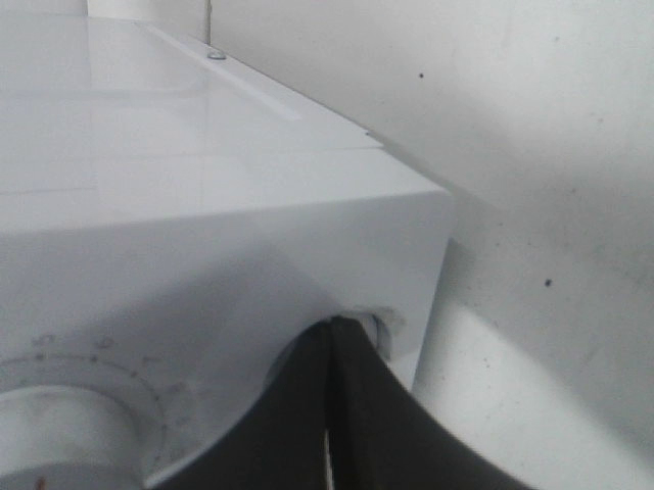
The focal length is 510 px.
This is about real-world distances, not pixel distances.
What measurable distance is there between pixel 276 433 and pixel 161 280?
0.034m

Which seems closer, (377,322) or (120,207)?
(120,207)

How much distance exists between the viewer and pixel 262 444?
2.73 inches

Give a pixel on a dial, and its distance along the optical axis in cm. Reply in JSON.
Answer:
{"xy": [61, 440], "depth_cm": 8.0}

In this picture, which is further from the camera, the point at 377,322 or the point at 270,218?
the point at 377,322

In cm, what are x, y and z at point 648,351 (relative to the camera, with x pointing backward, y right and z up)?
(-9.9, 6.2, -2.4)

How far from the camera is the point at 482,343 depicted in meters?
0.138

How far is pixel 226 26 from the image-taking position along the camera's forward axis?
0.290 m

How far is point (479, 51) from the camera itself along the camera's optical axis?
0.131 metres

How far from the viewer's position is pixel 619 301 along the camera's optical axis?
4.07 inches

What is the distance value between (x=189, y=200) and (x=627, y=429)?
98 millimetres

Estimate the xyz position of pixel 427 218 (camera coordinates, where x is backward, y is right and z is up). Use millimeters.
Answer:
(-116, 23, 1)

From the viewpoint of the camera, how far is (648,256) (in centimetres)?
9.8

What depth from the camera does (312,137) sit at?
0.464ft

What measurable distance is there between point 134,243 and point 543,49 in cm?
9.5

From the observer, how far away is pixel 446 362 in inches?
6.01

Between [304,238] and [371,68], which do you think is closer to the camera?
[304,238]

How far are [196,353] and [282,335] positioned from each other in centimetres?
1.8
